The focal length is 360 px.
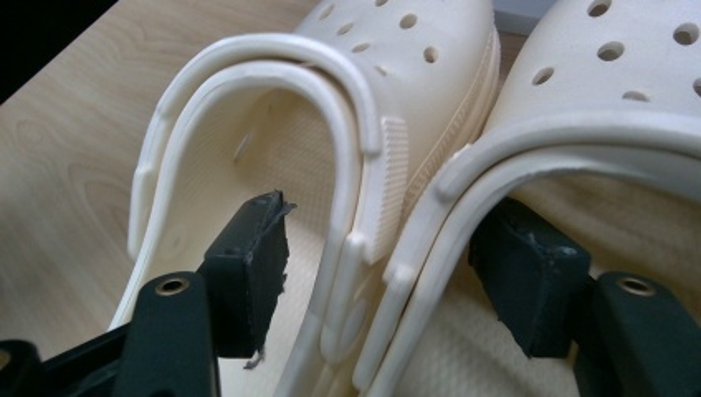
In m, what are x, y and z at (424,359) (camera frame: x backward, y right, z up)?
(-0.143, 0.030, -0.064)

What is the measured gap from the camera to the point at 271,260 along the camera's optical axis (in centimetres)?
8.3

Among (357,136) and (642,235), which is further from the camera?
(642,235)

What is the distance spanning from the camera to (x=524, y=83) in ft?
0.35

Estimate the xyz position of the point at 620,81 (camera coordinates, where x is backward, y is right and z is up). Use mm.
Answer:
(-100, 76, 32)

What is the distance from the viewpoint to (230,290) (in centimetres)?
7.0

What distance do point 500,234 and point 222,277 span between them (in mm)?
62

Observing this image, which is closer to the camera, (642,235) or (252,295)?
(252,295)

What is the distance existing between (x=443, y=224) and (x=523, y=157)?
0.070 feet

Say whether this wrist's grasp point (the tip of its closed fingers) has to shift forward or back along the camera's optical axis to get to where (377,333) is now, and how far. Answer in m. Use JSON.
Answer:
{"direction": "back", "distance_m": 0.025}

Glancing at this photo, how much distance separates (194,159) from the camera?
13.9 centimetres

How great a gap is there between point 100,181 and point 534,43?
265 millimetres

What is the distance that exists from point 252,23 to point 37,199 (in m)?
0.20

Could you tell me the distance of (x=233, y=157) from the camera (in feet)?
0.53

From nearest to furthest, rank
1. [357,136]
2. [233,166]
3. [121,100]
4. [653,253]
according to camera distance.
1. [357,136]
2. [653,253]
3. [233,166]
4. [121,100]

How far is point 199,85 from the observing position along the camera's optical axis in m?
0.12

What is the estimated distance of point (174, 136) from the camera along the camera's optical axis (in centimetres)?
12.8

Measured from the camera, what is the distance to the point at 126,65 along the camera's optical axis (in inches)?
11.76

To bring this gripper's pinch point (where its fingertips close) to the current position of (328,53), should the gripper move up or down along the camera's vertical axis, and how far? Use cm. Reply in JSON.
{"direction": "up", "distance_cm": 4.3}

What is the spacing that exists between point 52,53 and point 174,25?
0.14m

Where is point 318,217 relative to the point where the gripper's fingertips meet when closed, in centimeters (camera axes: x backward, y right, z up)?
(-7.1, -2.5, -0.3)

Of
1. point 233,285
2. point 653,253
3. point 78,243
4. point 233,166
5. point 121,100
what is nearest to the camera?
point 233,285

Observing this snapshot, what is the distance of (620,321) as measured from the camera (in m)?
0.06

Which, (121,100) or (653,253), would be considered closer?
(653,253)

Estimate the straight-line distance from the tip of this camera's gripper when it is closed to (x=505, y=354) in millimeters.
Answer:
66

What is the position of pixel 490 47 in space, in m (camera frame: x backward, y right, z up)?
(-0.142, 0.056, 0.060)

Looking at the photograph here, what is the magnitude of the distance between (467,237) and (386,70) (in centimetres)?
6.6
